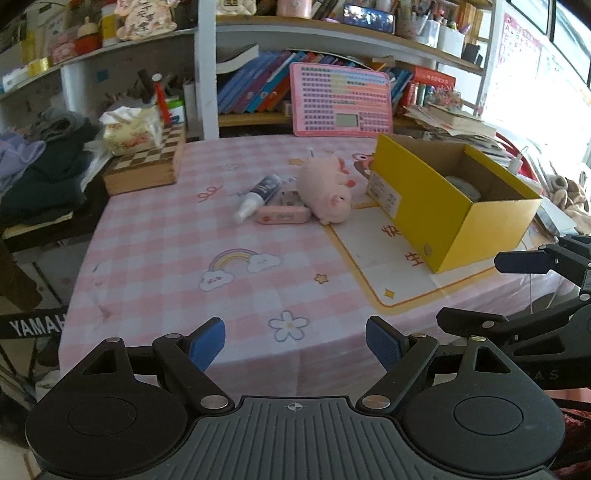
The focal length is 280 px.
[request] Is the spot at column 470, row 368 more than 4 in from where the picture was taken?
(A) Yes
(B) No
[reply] (B) No
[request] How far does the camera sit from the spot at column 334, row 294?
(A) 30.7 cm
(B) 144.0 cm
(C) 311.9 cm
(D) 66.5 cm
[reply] (A) 30.7 cm
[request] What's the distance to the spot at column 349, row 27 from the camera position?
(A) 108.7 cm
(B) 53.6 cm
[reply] (B) 53.6 cm
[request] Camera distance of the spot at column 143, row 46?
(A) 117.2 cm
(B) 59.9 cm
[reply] (B) 59.9 cm
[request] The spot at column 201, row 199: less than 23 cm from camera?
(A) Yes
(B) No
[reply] (B) No
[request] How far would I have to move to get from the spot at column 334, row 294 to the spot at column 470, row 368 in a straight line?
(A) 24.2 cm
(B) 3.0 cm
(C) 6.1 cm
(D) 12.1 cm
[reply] (A) 24.2 cm
